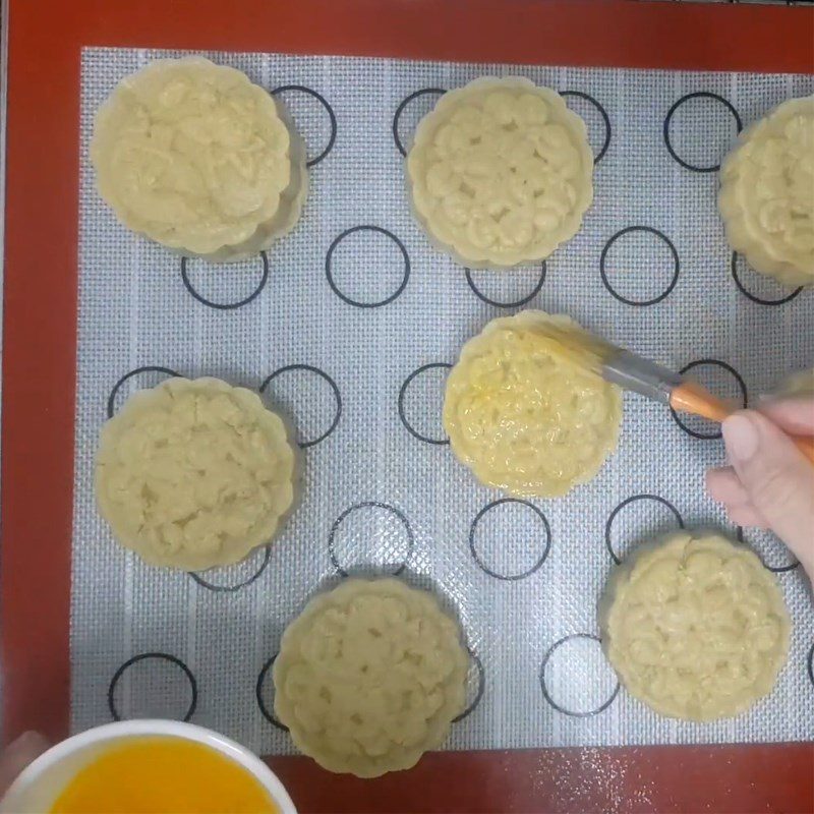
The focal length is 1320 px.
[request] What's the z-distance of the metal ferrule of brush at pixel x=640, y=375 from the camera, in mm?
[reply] I'd estimate 437 mm.
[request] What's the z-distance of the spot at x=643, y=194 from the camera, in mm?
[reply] I'd estimate 486 mm.
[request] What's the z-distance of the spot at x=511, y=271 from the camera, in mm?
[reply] I'd estimate 482 mm.
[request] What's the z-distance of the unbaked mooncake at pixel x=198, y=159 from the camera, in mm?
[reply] I'd estimate 454 mm.
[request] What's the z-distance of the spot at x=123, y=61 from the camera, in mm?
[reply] I'd estimate 474 mm.
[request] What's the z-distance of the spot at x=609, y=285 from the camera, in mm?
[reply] I'd estimate 483 mm.
